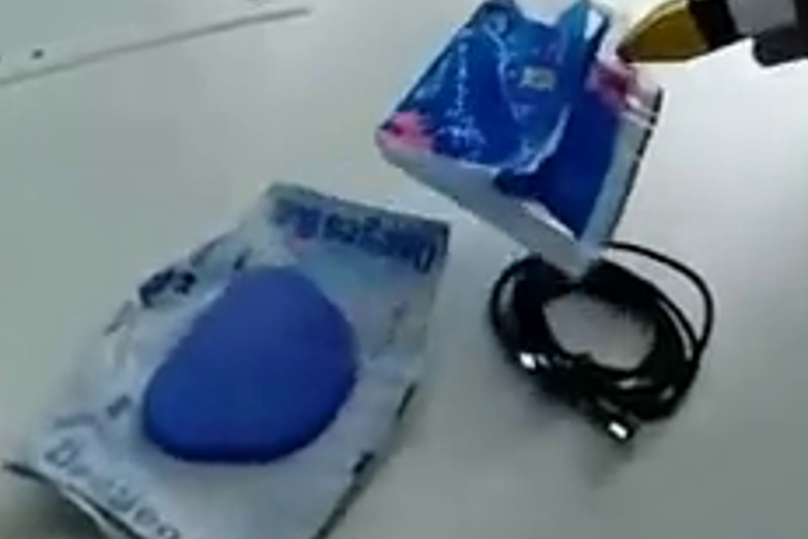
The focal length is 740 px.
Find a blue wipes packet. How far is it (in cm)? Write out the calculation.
Position in the image: (522, 124)
Edges: (443, 51), (636, 172)
Size in the image = √((636 - 443)² + (172 - 51)²) = 228 px
Physical size ≈ 10.3 cm
Distance from the camera = focal length × physical size / size in the image = 740 × 10.3 / 228 = 33.4 cm
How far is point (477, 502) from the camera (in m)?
0.285
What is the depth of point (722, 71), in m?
0.689
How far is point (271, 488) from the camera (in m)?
0.268
